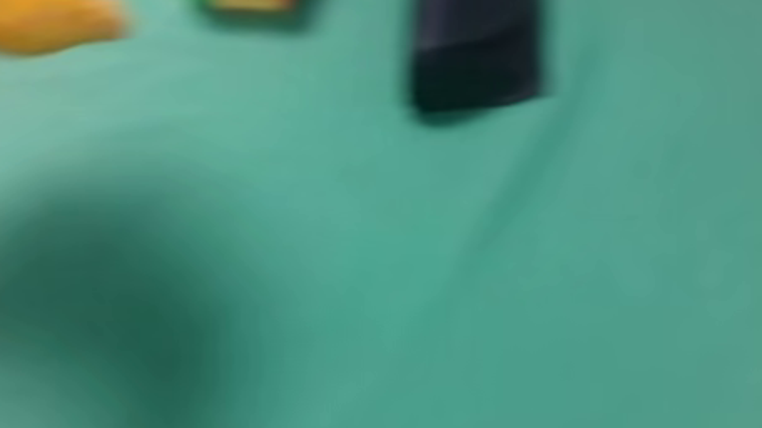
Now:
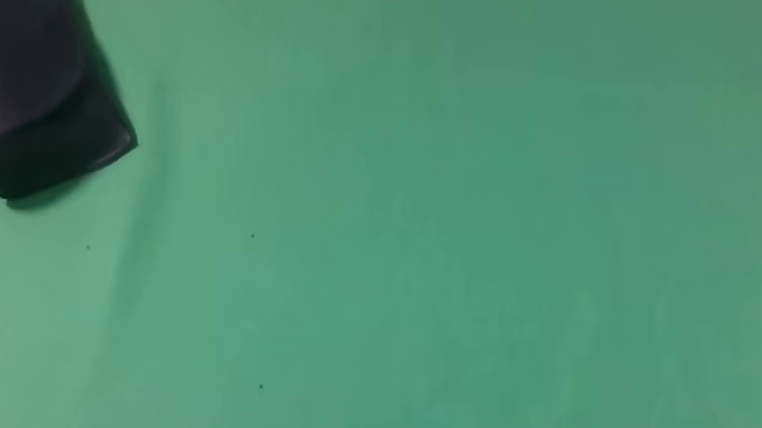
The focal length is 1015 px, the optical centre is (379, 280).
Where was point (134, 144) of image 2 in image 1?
[547, 91]
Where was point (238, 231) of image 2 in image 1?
[621, 208]
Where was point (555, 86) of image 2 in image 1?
out of view
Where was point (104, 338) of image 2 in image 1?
[462, 266]
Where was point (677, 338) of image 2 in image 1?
out of view
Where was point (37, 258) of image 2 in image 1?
[427, 171]
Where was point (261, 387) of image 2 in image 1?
[595, 368]
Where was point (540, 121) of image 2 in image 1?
out of view
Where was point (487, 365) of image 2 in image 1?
out of view
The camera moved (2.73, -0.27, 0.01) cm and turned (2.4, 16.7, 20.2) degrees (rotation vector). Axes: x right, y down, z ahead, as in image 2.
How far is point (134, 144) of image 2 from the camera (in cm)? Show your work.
Match in image 1: (547, 91)
Lens distortion: small
With the camera's turn undone = (547, 91) rotated by (-2.4, -16.7, -20.2) degrees = (187, 139)
Disparity in x = 187 - 134 = 53 px
Pixels from centre = 187 - 379 = -192 px
Depth = (focal length × move right - pixels from centre × move ahead) / disparity = (1015 × 2.73 - (-192) × 0.01) / 53 = (2770.95 - (-1.92)) / 53 = 2772.87 / 53 = 52.3 cm
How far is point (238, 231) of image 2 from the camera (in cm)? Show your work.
Match in image 1: (621, 208)
Lens distortion: small
With the camera's turn undone = (621, 208) rotated by (-2.4, -16.7, -20.2) degrees = (295, 225)
Disparity in x = 295 - 238 = 57 px
Pixels from centre = 295 - 379 = -84 px
Depth = (focal length × move right - pixels from centre × move ahead) / disparity = (1015 × 2.73 - (-84) × 0.01) / 57 = (2770.95 - (-0.84)) / 57 = 2771.79 / 57 = 48.6 cm
